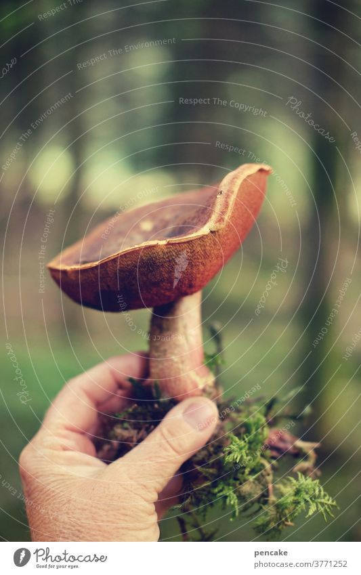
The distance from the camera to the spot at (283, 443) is 32.2 cm.
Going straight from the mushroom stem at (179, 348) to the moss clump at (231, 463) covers 7.0 cm.
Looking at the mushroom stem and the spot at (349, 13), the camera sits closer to the mushroom stem.
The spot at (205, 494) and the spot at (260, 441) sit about 4.3 cm from each other.
